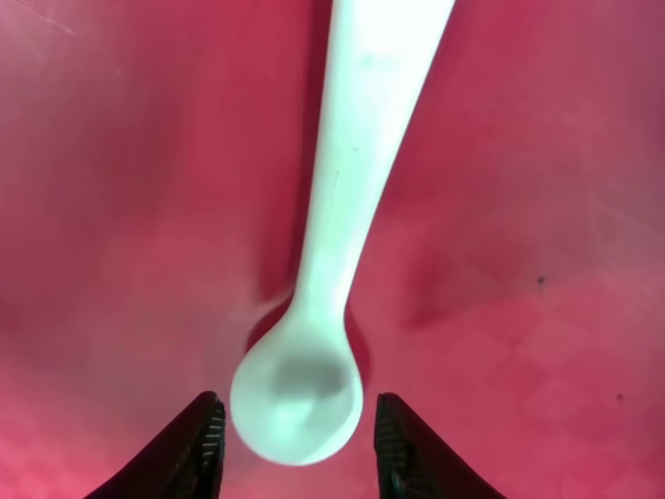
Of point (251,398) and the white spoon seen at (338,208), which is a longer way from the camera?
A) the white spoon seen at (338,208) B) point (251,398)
B) point (251,398)
